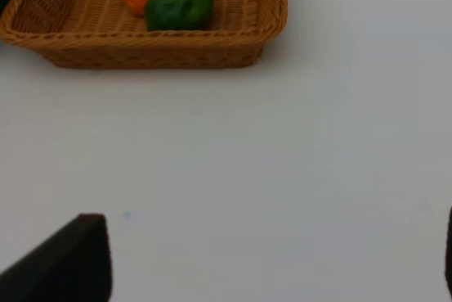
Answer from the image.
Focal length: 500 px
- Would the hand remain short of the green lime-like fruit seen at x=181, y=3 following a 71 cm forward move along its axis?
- no
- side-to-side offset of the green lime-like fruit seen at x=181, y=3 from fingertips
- left: 8 cm
